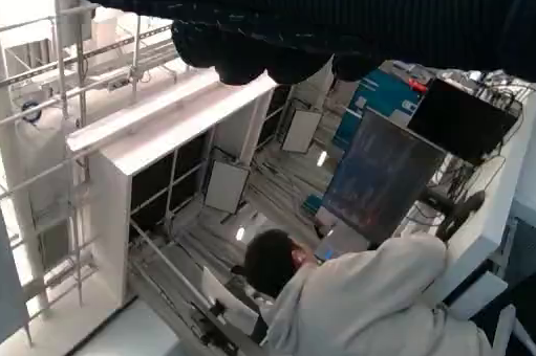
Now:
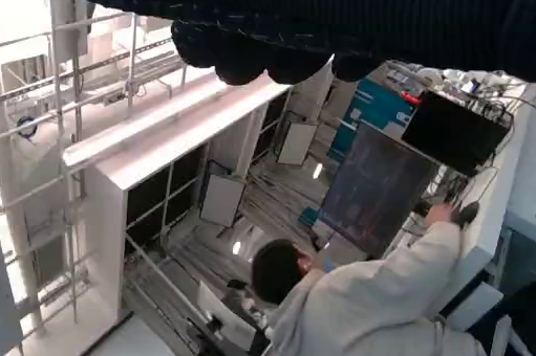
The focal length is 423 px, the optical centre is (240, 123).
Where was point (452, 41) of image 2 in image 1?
on the gripper
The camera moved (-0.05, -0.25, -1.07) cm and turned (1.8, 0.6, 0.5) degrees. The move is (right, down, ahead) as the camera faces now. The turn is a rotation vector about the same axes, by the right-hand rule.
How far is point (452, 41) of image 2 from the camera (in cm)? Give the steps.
In image 1: it moves with the camera, so can't triangulate
Depth: about 5.9 cm
